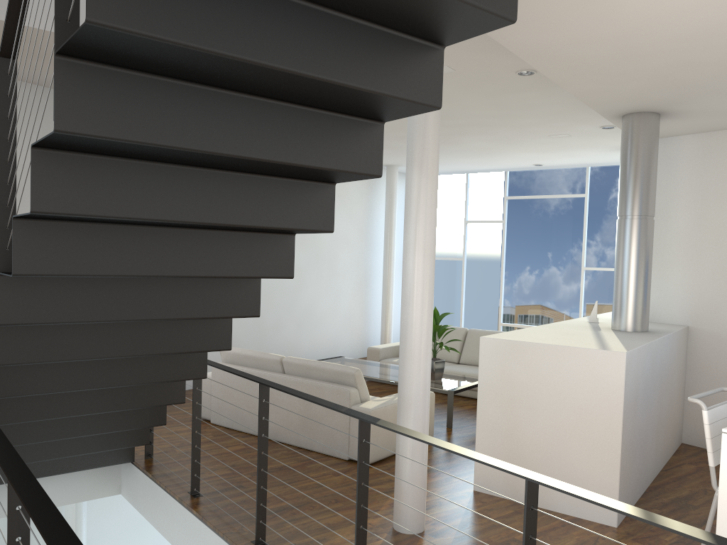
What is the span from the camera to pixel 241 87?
157cm

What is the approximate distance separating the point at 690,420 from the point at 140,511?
3716mm

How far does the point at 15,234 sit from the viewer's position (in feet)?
5.75

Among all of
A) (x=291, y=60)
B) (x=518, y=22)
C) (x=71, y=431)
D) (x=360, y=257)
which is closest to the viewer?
(x=291, y=60)

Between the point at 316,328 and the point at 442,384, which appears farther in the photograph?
the point at 316,328

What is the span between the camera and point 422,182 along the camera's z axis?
9.13 ft

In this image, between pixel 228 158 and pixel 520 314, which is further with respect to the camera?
pixel 520 314

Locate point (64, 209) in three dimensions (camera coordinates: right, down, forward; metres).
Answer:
(-0.76, -0.20, 1.60)

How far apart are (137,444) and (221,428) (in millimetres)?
1047

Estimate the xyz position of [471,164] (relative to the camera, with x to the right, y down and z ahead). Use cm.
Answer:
(127, -148, 746)

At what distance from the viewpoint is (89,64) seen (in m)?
1.39

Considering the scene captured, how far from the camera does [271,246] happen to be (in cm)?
226

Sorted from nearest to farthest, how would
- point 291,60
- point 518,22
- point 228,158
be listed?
point 291,60 < point 228,158 < point 518,22

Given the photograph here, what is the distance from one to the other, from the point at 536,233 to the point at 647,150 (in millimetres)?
3932

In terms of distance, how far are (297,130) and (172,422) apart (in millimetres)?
3427

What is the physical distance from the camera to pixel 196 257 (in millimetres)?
2085

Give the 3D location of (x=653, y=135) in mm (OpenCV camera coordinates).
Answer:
(1781, -945, 3865)

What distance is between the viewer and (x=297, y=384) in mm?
4095

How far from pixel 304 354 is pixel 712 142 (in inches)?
174

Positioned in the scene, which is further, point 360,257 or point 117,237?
point 360,257

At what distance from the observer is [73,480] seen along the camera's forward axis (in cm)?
375

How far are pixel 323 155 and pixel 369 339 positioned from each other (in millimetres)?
6322

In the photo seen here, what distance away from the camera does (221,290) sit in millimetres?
2414
